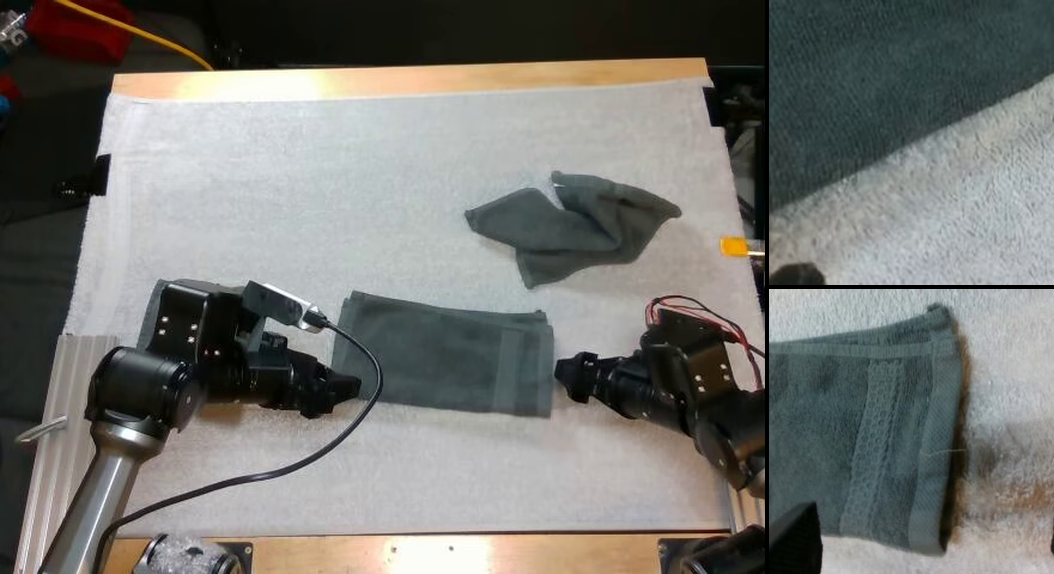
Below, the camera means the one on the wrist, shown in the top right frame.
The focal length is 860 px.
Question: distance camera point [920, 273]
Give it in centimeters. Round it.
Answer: Approximately 31cm.

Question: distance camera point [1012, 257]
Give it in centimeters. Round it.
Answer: Approximately 33cm.

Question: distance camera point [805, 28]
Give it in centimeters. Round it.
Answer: Approximately 31cm.

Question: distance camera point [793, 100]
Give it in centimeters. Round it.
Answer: Approximately 30cm.

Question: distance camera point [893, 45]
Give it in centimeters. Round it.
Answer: Approximately 32cm.

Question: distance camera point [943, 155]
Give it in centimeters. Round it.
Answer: Approximately 32cm.

